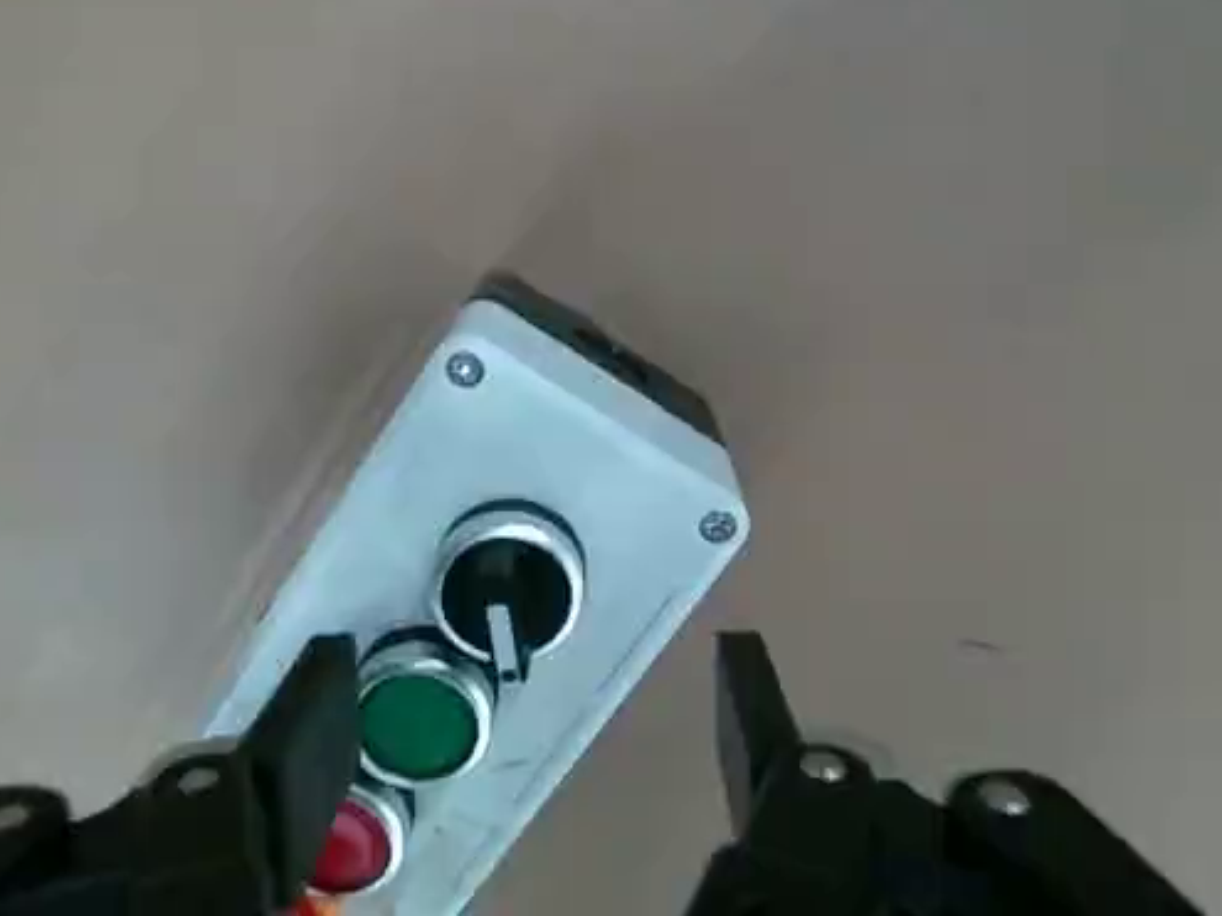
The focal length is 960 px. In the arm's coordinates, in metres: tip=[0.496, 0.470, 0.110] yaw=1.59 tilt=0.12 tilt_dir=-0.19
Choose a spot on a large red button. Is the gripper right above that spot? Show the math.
Large red button: at (354, 860)
Spot straight below the gripper: (552, 596)
Gap right in the picture: about -0.040 m
Gap up in the picture: about -0.056 m
Picture right, in the arm's axes = (cos(yaw), sin(yaw)) = (cos(1.59), sin(1.59)) = (-0.019, 1.000)
Picture up, in the arm's axes = (-sin(yaw), cos(yaw)) = (-1.000, -0.019)
Move = gap right * picture right + gap up * picture up = -0.040 * (-0.019, 1.000) + (-0.056) * (-1.000, -0.019) = (0.057, -0.039) m
New position = tip + move = (0.496, 0.470) + (0.057, -0.039) = (0.553, 0.431) m
Length of the move = sqrt(0.057^2 + (-0.039)^2) = 0.069 m
Lined up (within 0.02 m)? 0.069 >= 0.02, so no
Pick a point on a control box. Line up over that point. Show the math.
Control box: at (539, 514)
Spot straight below the gripper: (552, 596)
Gap right in the picture: about -0.003 m
Gap up in the picture: about 0.013 m
Picture right, in the arm's axes = (cos(yaw), sin(yaw)) = (cos(1.59), sin(1.59)) = (-0.019, 1.000)
Picture up, in the arm's axes = (-sin(yaw), cos(yaw)) = (-1.000, -0.019)
Move = gap right * picture right + gap up * picture up = -0.003 * (-0.019, 1.000) + 0.013 * (-1.000, -0.019) = (-0.013, -0.003) m
New position = tip + move = (0.496, 0.470) + (-0.013, -0.003) = (0.483, 0.467) m
Length of the move = sqrt((-0.013)^2 + (-0.003)^2) = 0.013 m
Lined up before the move (within 0.02 m)? 0.013 < 0.02, so yes
